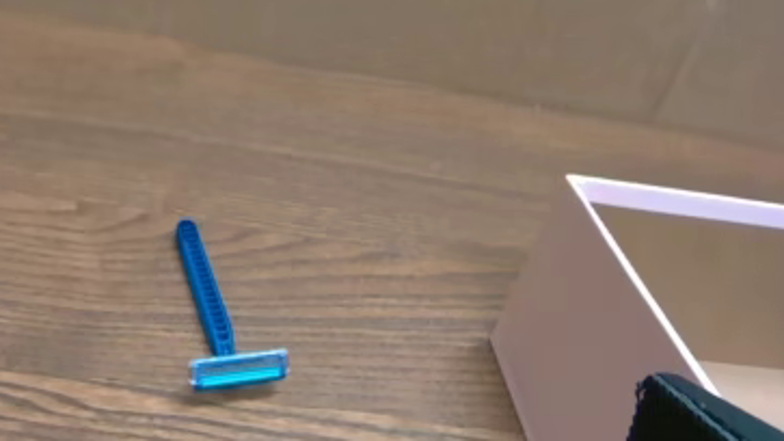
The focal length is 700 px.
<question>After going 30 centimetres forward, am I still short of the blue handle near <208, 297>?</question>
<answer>no</answer>
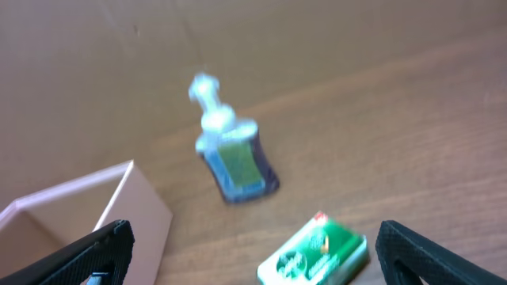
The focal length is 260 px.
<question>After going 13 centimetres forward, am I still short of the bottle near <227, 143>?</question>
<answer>yes</answer>
